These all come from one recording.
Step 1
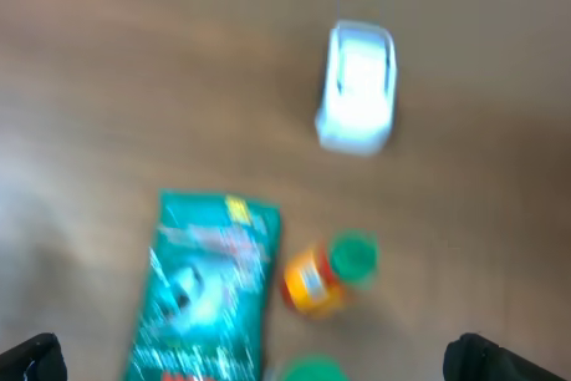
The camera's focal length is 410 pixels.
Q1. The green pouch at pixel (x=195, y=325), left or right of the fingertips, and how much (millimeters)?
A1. Left 67 mm

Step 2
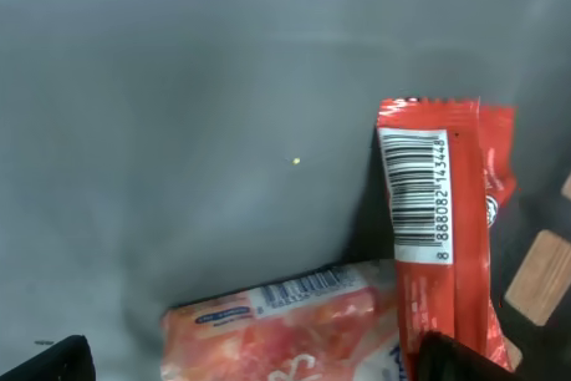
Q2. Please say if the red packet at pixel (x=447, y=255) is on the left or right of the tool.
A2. Right

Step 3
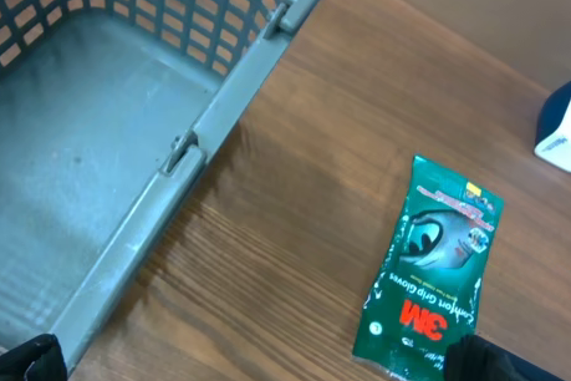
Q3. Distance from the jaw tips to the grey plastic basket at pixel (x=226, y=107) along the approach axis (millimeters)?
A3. 130 mm

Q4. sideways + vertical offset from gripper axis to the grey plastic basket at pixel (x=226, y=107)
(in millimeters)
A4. Left 16 mm, then up 32 mm

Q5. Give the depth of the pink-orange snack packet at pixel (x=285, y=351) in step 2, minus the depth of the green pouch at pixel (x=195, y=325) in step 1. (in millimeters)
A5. -307 mm

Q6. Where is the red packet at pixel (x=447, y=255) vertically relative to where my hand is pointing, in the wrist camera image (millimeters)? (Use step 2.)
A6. Up 22 mm

